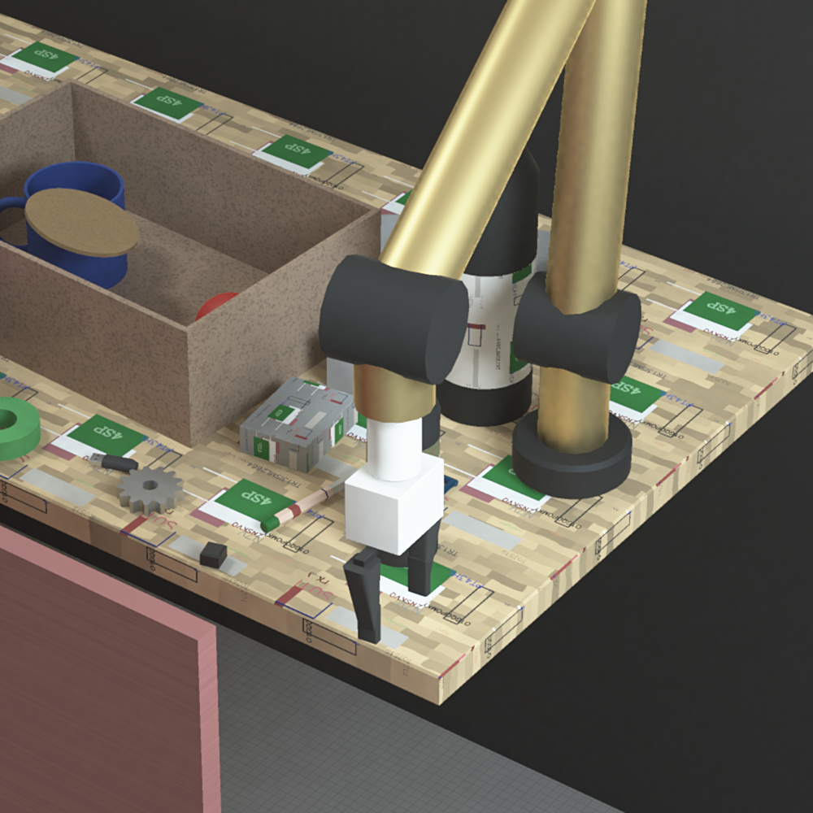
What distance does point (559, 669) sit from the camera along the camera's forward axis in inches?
146.12

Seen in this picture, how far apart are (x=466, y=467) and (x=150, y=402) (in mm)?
280

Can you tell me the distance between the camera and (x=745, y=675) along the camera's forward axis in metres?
3.55

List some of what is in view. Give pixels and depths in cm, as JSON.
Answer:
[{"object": "USB stick", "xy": [113, 462], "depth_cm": 292.2}, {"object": "pencil", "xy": [305, 504], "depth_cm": 287.3}]

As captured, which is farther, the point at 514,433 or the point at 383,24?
the point at 383,24

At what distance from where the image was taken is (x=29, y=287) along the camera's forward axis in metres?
3.00

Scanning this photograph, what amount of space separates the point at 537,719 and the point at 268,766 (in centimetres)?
30.7

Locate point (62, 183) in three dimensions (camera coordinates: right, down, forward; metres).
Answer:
(-0.320, -0.208, 3.181)

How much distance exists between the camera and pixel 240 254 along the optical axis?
319.7cm

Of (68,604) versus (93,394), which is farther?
(93,394)

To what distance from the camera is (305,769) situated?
3812 mm

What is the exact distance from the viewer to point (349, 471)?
9.607ft

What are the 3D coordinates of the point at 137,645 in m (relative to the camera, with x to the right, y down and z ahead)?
(-0.188, 0.167, 2.393)

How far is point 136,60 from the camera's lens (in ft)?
12.01

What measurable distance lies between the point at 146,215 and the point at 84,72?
11.95 inches

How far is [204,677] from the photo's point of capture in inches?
93.50

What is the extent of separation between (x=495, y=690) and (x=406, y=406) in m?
1.34

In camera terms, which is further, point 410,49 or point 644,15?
point 410,49
